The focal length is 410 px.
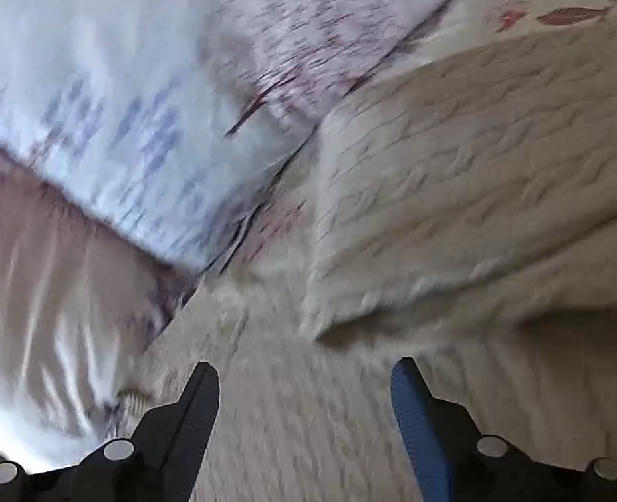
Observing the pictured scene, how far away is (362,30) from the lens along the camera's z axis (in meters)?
0.215

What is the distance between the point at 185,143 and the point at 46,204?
160 millimetres

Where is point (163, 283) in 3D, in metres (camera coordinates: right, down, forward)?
(-0.127, 0.028, 0.344)

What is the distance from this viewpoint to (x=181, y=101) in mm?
232

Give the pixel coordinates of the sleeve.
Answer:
[540,166]

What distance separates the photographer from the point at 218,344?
0.889 ft

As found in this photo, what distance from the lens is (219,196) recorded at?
0.920ft

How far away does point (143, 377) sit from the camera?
345 mm

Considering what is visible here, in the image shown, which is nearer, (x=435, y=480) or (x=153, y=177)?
(x=435, y=480)

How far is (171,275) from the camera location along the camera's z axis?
0.346 meters

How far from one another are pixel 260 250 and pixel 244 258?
0.017 meters

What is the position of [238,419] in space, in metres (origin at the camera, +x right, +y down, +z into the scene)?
(-0.040, 0.095, 0.217)

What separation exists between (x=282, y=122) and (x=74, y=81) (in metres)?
0.142

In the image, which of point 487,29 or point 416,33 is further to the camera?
point 416,33

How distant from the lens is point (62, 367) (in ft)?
1.110

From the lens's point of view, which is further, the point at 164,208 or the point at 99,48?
the point at 164,208

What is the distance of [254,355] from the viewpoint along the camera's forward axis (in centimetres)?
22.8

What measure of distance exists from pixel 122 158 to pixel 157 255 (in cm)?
9.4
